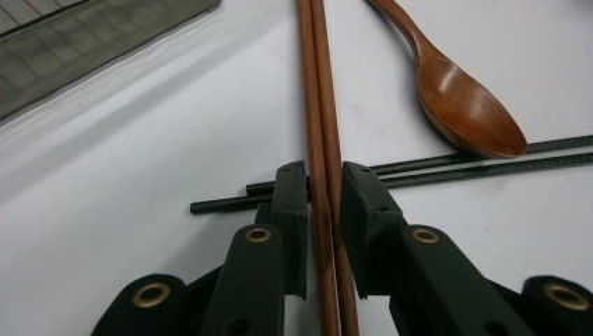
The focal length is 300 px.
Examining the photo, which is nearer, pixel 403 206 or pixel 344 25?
pixel 403 206

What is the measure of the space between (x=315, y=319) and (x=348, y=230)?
33 mm

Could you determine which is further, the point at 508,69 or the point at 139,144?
the point at 508,69

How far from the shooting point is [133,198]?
0.120m

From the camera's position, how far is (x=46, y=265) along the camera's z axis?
4.15 inches

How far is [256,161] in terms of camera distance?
0.134 m

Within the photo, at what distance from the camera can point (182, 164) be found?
129mm

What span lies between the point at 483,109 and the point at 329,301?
0.415 ft

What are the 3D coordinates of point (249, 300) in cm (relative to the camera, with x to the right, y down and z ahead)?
(-0.8, 2.3, 5.2)

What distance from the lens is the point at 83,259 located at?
0.354 feet

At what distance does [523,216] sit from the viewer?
0.467 ft

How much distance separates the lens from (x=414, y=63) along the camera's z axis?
0.176 meters

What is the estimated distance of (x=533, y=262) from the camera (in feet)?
0.436

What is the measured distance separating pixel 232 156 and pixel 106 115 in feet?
0.192

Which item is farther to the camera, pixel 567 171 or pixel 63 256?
pixel 567 171

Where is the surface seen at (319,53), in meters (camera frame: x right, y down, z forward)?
(0.012, -0.060, 0.160)

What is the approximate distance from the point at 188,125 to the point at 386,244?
10.2 centimetres
